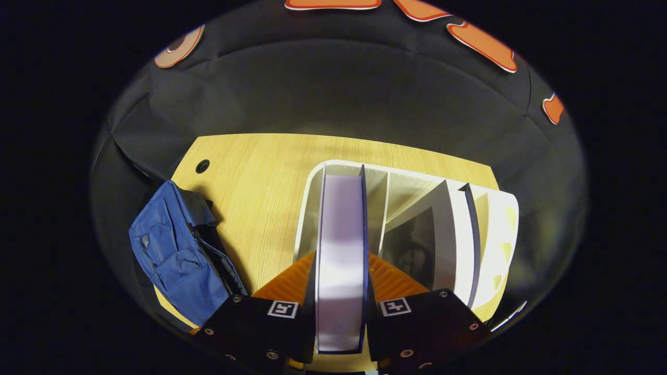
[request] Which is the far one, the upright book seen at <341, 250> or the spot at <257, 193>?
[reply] spot at <257, 193>
